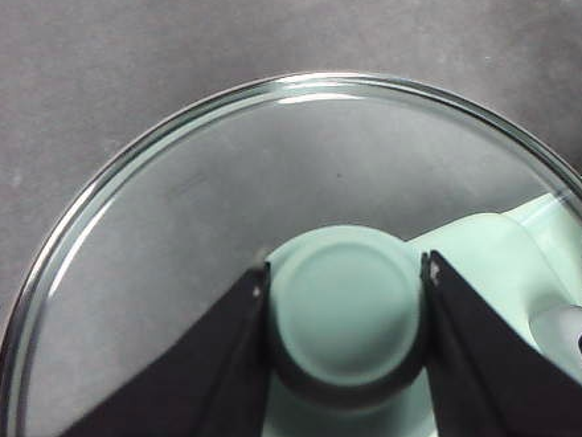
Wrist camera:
- Width across the mint-green knob at pixel <344, 286>, please. Report lengths in inches. Roughly is fine.
= 1
- Camera-to-mint-green knob at pixel <344, 286> range, in inches? Roughly is fine.
= 4
- Roughly how far is the mint-green knob at pixel <344, 286> from the lid at pixel <371, 160> in the actual scene, in inches? Roughly is fine.
= 12
